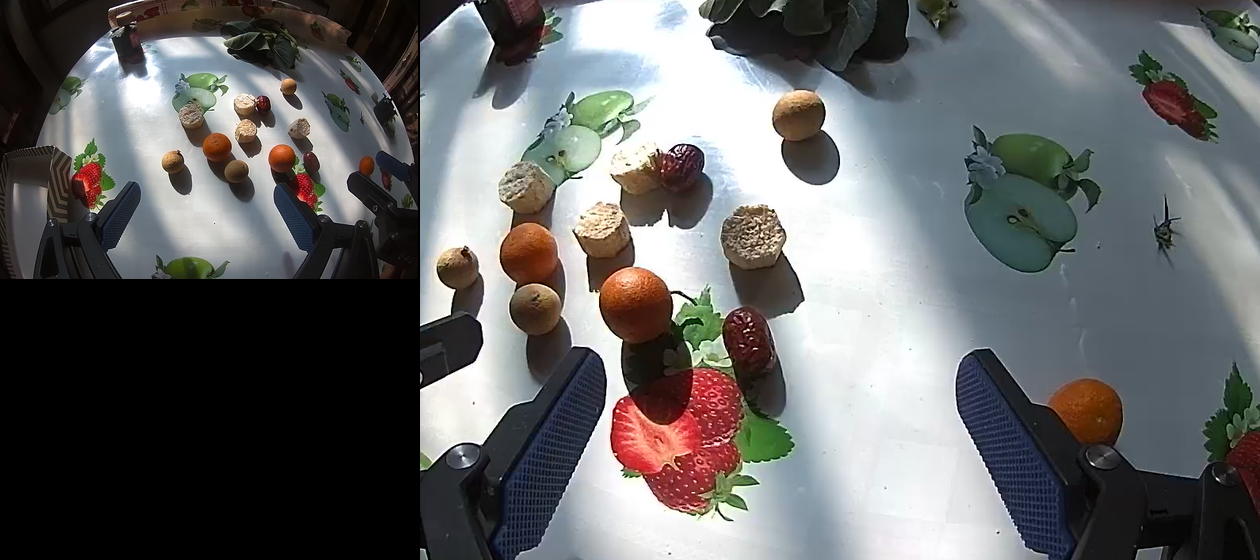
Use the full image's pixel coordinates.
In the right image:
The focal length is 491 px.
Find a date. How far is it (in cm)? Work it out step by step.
Pixel: (747, 339)
Endpoints: (736, 308), (761, 374)
Span in the image = sqrt((761 - 736)^2 + (374 - 308)^2) = 71 px
Real span: about 2.8 cm
Distance = focal length * real span / span in the image = 491 * 2.8 / 71 = 19.4 cm
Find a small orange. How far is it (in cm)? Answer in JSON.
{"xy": [1086, 408], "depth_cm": 14.0}
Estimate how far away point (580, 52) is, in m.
0.355
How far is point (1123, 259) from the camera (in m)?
0.197
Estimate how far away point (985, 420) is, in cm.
9.5
